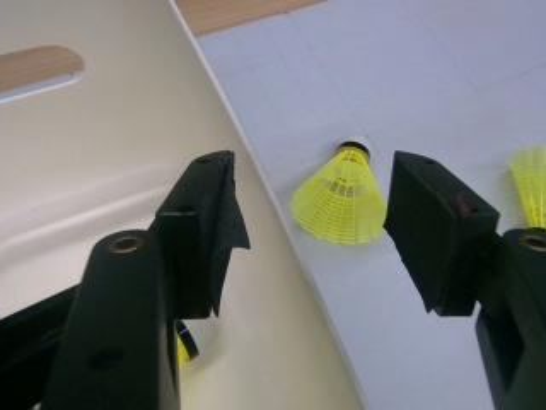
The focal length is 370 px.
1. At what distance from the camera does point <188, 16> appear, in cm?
About 35.1 cm.
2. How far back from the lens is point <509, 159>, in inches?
About 11.8 in.
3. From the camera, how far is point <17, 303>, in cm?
About 24.0 cm.
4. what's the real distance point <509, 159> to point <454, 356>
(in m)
About 0.171 m.
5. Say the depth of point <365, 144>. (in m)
About 0.282 m.
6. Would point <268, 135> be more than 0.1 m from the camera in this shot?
Yes.
